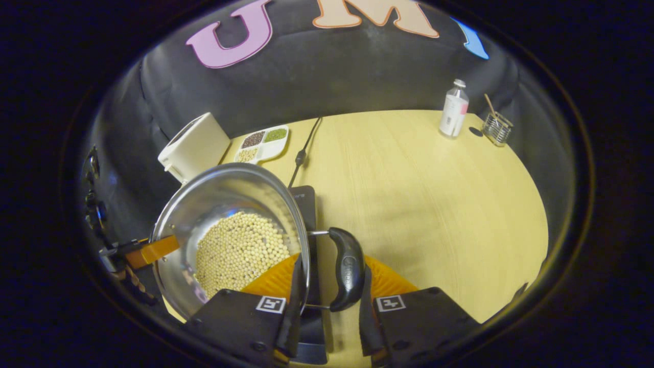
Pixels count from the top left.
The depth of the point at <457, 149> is 31.2 centimeters.
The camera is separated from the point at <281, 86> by 37.2 centimeters.
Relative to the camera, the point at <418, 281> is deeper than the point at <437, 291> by 11.8 centimeters.
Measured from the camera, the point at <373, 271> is 10.6 centimeters away.
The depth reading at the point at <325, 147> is 38.6 centimeters.
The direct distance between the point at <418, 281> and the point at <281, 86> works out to 58.8 centimeters.
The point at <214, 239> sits 20.2 centimeters from the camera.
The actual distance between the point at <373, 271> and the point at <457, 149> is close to 40.6 centimeters.
